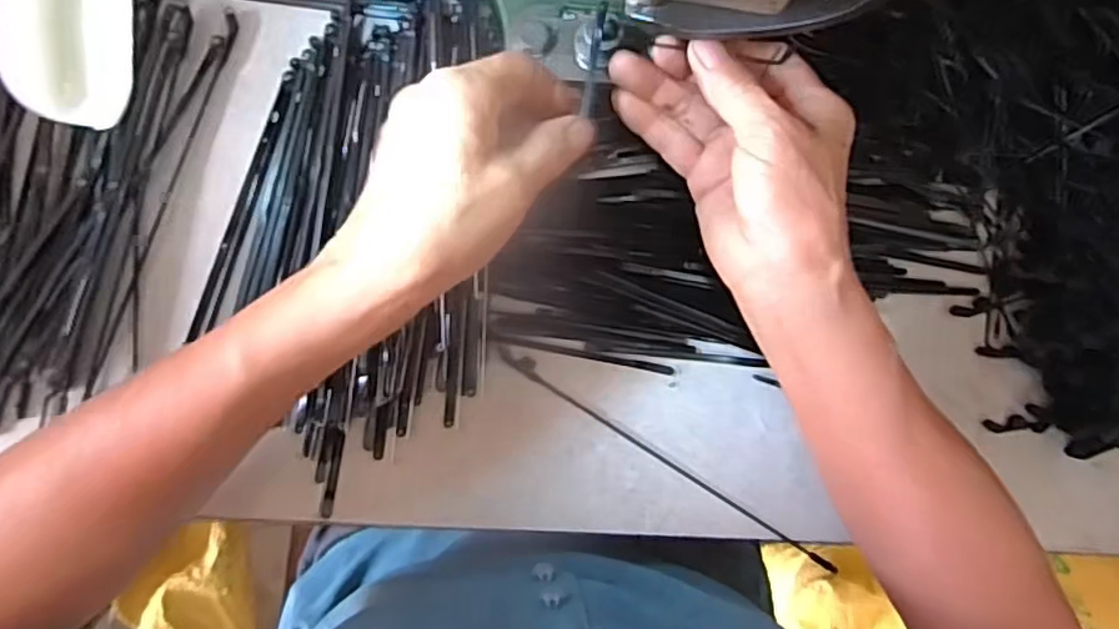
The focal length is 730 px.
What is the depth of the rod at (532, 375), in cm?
36.0
